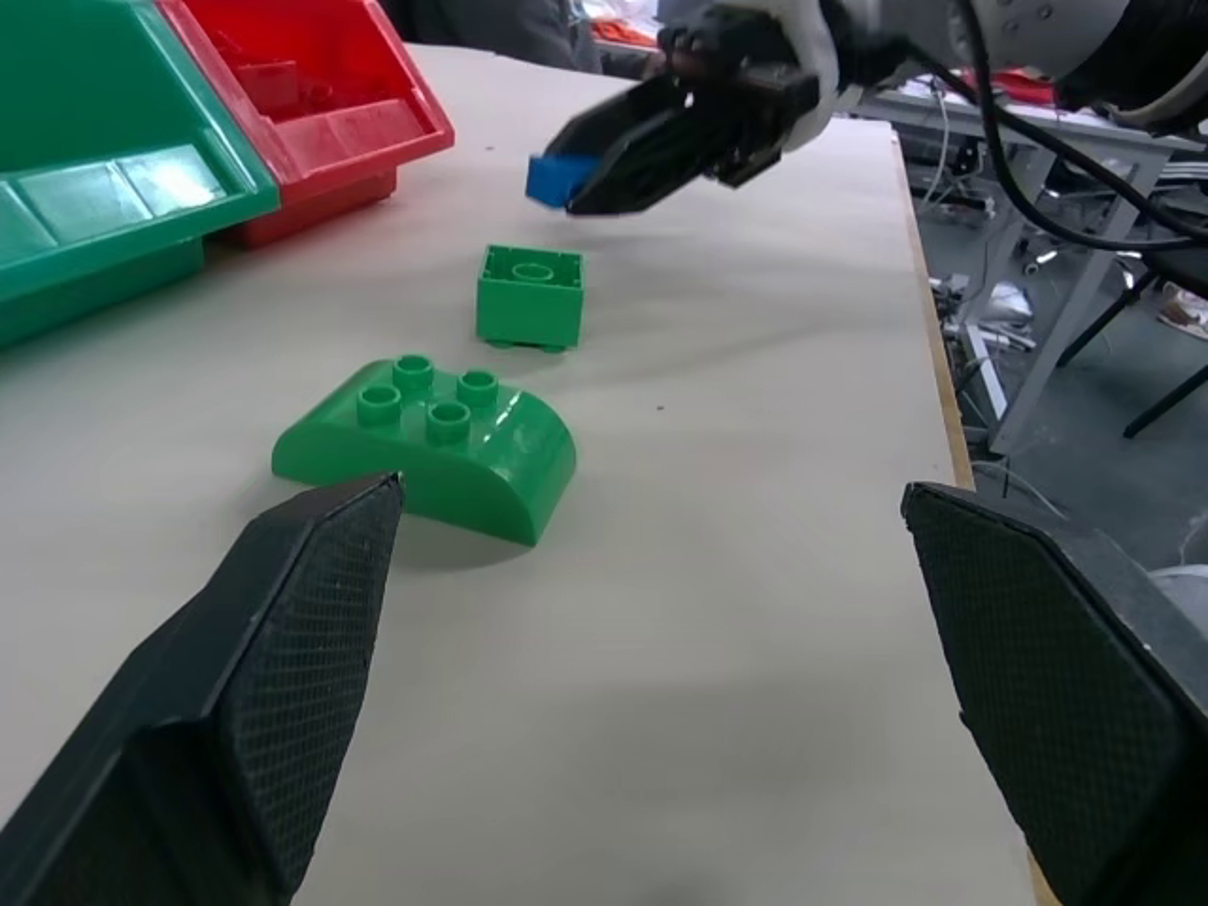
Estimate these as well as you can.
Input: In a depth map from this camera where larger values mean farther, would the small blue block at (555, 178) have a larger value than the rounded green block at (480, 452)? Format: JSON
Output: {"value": "yes"}
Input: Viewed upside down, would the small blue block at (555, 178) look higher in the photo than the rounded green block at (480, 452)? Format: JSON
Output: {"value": "no"}
